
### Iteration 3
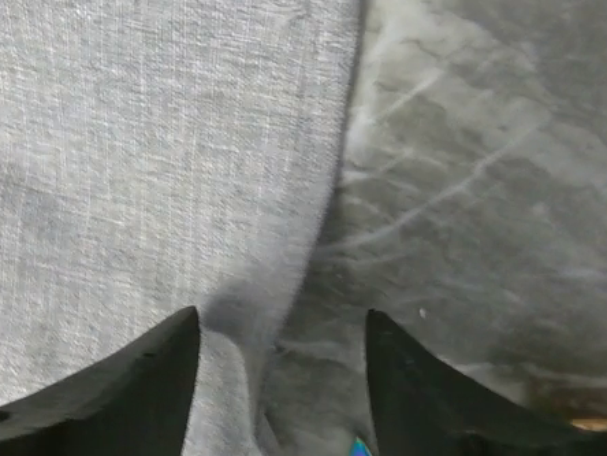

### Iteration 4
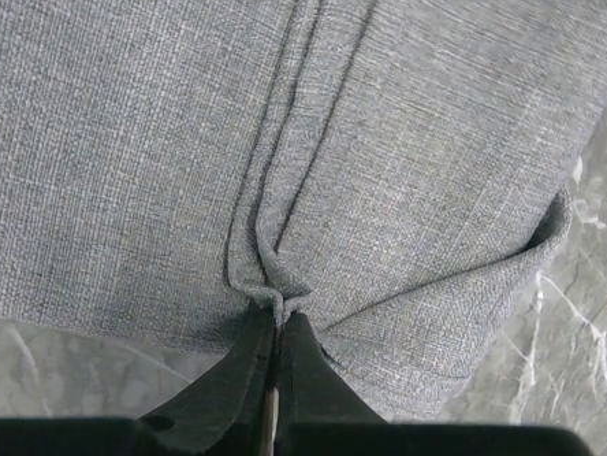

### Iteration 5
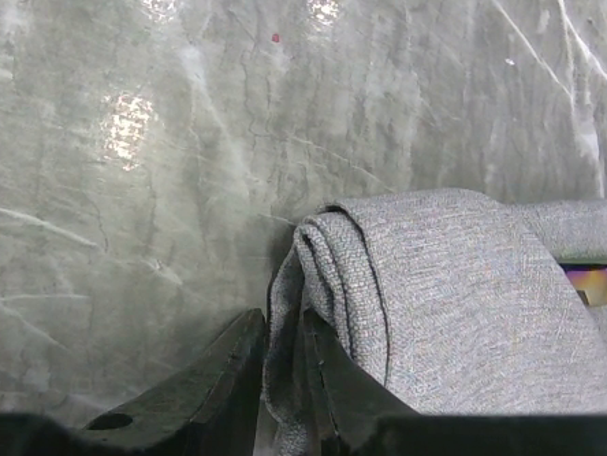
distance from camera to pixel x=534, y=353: 183mm
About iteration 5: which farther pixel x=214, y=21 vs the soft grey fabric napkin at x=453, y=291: The soft grey fabric napkin at x=453, y=291
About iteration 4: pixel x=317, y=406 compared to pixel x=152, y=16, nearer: Pixel x=317, y=406
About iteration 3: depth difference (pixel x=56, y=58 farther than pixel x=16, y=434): 80mm
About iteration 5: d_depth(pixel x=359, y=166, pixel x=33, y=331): 43mm
